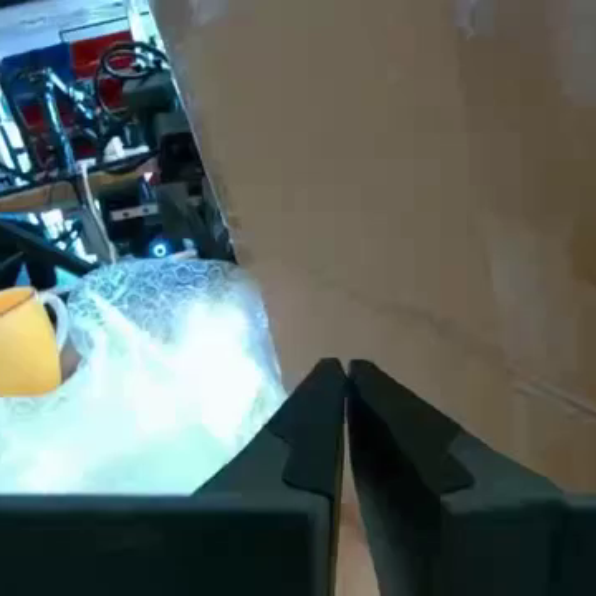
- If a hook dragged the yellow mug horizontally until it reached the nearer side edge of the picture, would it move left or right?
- left
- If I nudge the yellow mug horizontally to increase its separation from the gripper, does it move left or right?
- left
